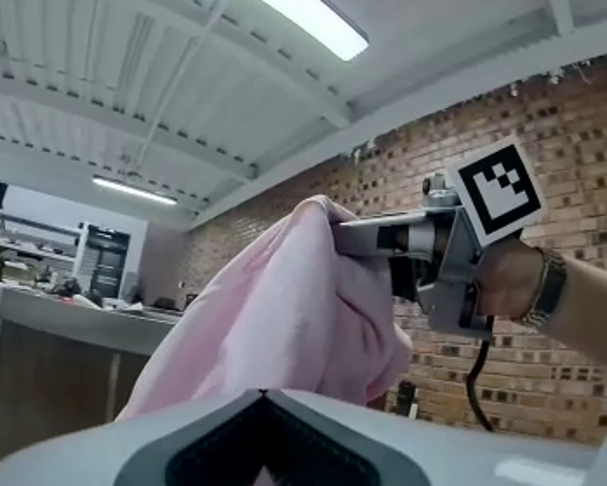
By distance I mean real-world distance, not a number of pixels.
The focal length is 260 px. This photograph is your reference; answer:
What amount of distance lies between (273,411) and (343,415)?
2.8 cm

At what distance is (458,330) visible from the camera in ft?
0.573

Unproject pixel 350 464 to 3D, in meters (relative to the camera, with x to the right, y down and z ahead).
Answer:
(0.014, 0.058, 0.058)

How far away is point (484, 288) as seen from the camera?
17.2 centimetres

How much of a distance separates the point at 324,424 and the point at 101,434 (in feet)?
0.227

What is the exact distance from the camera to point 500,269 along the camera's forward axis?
0.165m

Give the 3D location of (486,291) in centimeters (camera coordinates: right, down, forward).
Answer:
(13.2, 3.3, 17.2)

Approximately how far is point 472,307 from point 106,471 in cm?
21.2

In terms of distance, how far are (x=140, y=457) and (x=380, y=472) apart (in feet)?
0.195

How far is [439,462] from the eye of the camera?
2.01 inches

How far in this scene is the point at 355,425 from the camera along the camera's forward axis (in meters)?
0.074

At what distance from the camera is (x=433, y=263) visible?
18.2cm

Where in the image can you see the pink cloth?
(272, 335)

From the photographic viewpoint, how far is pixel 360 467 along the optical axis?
0.055 metres

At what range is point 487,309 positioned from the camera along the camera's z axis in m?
0.172
